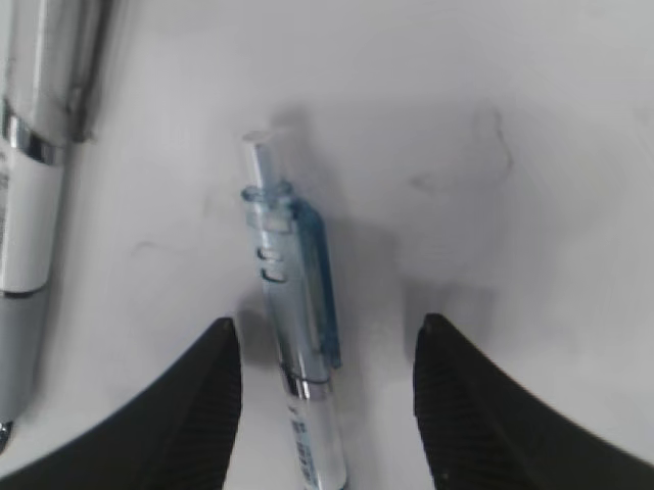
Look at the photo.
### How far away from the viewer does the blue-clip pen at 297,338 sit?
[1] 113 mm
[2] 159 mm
[1]

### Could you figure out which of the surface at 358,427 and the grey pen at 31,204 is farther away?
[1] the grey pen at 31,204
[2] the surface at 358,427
[2]

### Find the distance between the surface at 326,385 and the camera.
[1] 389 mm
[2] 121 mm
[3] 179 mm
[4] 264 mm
[2]

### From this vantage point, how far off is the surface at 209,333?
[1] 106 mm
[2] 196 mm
[1]

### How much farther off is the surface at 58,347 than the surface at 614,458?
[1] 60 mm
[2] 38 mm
[1]

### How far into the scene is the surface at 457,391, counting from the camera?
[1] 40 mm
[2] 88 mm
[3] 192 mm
[2]

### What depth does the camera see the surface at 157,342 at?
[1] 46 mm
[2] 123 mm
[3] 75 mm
[2]

